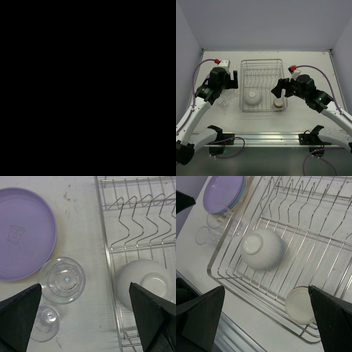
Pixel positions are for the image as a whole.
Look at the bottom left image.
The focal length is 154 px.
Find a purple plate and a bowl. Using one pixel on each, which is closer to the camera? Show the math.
Purple plate: pixel (11, 234), depth ≈ 33.7 cm
Bowl: pixel (144, 283), depth ≈ 27.4 cm
Compare the depths: 27.4 < 33.7
Answer: bowl
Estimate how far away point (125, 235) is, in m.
0.38
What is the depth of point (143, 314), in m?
0.11
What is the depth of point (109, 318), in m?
0.35
